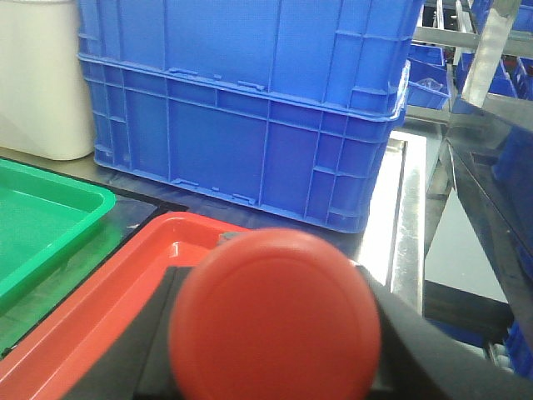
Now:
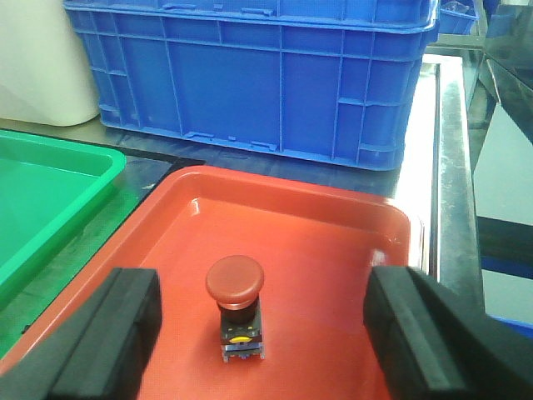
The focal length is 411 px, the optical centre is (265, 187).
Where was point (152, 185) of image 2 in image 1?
[137, 225]
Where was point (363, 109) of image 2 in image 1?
[334, 178]
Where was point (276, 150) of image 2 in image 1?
[255, 204]
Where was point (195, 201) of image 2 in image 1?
[175, 244]
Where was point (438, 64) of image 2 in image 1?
[405, 141]
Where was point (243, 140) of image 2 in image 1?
[226, 192]
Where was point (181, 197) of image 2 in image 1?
[164, 240]
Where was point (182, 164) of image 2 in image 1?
[166, 208]
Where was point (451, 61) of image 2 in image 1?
[417, 140]
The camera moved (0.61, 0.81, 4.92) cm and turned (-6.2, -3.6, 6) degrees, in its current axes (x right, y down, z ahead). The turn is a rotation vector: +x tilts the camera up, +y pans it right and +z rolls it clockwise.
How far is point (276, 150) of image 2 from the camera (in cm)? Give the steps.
In image 1: (255, 204)
Lens distortion: small
Without the rotation = (255, 204) rotated by (6.2, 3.6, -6) degrees = (280, 159)
Shift in y = 159 - 150 = 9 px, too small to triangulate
Estimated depth ≈ 50.8 cm
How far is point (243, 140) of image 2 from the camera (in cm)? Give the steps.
In image 1: (226, 192)
Lens distortion: small
Without the rotation = (226, 192) rotated by (6.2, 3.6, -6) degrees = (250, 150)
Shift in y = 150 - 140 = 10 px
Pixels from centre = 150 - 187 = -37 px
Depth = (focal length · move down - pixels from centre · move ahead) / shift = (411 · 0.81 - (-37) · 4.92) / 10 = (332.91 - (-182.04)) / 10 = 514.95 / 10 = 51.5 cm
